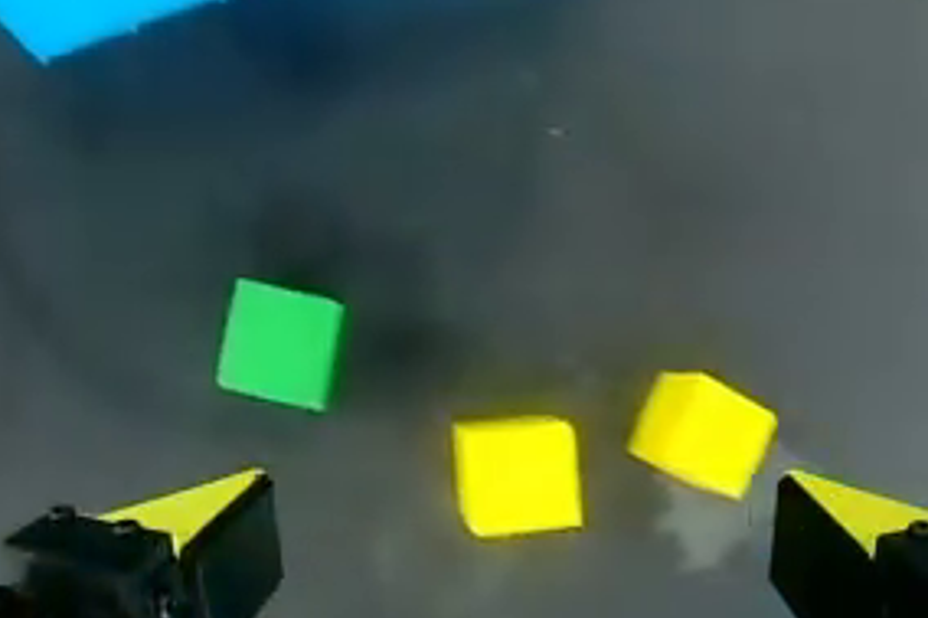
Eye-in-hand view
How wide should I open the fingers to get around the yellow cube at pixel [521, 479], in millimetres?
Looks like 34 mm.
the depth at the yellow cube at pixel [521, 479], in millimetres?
Looks like 179 mm.
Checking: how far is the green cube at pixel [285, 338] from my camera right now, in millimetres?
Maybe 174 mm.
